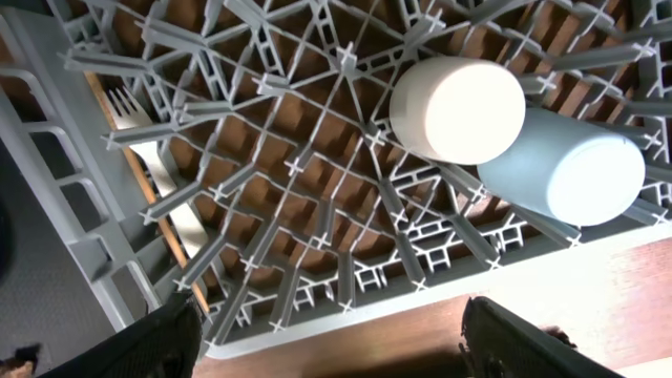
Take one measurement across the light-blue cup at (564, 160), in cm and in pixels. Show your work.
True span ≈ 6.2 cm
Edge pixels: (545, 216), (579, 121)
Apparent span = sqrt((579 - 545)^2 + (216 - 121)^2) = 101 px
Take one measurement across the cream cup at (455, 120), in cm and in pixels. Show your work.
True span ≈ 5.9 cm
Edge pixels: (452, 162), (462, 58)
Apparent span = sqrt((462 - 452)^2 + (162 - 58)^2) = 104 px
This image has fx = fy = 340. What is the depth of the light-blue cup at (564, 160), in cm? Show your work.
Distance = focal length * true span / apparent span = 340 * 6.2 / 101 = 20.9 cm
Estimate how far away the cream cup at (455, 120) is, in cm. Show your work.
Distance = focal length * true span / apparent span = 340 * 5.9 / 104 = 19.3 cm
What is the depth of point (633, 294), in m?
0.340
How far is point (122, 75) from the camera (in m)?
0.266
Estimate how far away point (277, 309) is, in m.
0.262
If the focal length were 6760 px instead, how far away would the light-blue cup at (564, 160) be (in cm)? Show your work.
Distance = focal length * true span / apparent span = 6760 * 6.2 / 101 = 415.0 cm
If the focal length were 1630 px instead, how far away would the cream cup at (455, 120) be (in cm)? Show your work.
Distance = focal length * true span / apparent span = 1630 * 5.9 / 104 = 92.5 cm
